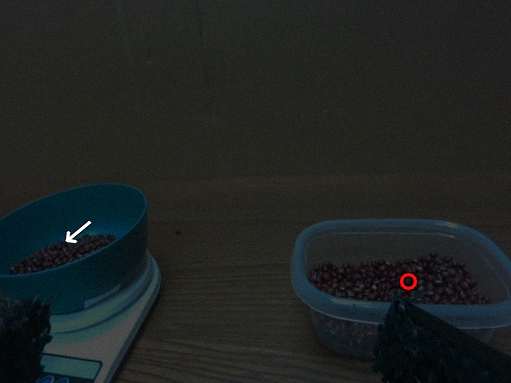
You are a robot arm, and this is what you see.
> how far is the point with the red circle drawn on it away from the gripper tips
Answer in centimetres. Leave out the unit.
27.2
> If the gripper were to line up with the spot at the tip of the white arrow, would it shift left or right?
left
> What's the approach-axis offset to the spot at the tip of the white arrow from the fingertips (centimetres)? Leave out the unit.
27.8
